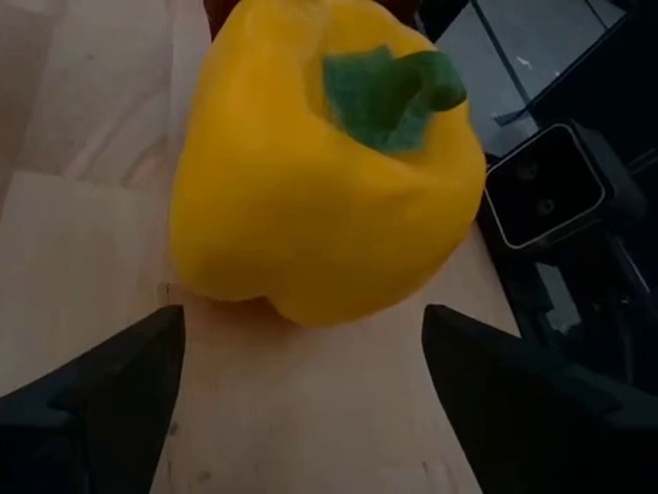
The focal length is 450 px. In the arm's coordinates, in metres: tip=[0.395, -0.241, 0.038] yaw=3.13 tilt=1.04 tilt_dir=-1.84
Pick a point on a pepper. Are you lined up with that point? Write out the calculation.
Pepper: pixel (321, 165)
Spot straight below the gripper: (260, 373)
Offset right in the image ~ -0.015 m, ignoring height (the point only appears right of the landing spot because of the viewpoint)
Offset up in the image ~ 0.016 m
Image right, in the arm's axes = (cos(yaw), sin(yaw)) = (cos(3.13), sin(3.13)) = (-1.000, 0.012)
Image up, in the arm's axes = (-sin(yaw), cos(yaw)) = (-0.012, -1.000)
Move = offset right * image right + offset up * image up = -0.015 * (-1.000, 0.012) + 0.016 * (-0.012, -1.000) = (0.015, -0.016) m
Target = tip + move = (0.395, -0.241) + (0.015, -0.016) = (0.410, -0.257) m
Length of the move = sqrt(0.015**2 + (-0.016)**2) = 0.022 m
Lined up (within 0.02 m)? 0.022 >= 0.02, so no
